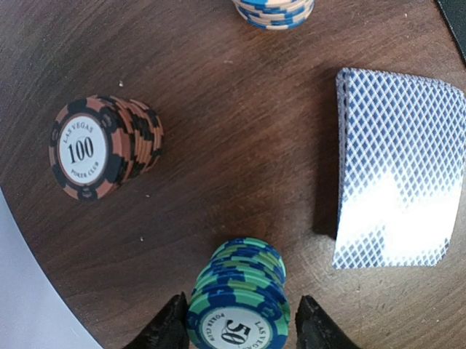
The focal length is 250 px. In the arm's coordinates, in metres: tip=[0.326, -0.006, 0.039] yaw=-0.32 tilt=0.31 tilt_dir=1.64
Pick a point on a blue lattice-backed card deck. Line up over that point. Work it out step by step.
Blue lattice-backed card deck: at (397, 167)
Going straight down, the gripper lands at: (241, 308)
Gap right in the picture ≈ 0.063 m
Gap up in the picture ≈ 0.060 m
Picture right, in the arm's axes = (cos(yaw), sin(yaw)) = (cos(-0.32), sin(-0.32)) = (0.949, -0.315)
Picture up, in the arm's axes = (-sin(yaw), cos(yaw)) = (0.315, 0.949)
Move = gap right × picture right + gap up × picture up = 0.063 × (0.949, -0.315) + 0.060 × (0.315, 0.949) = (0.079, 0.037) m
New position = tip + move = (0.326, -0.006) + (0.079, 0.037) = (0.405, 0.031) m
Length of the move = √(0.079² + 0.037²) = 0.087 m
Lined up to begin with (within 0.02 m)? 0.087 ≥ 0.02, so no
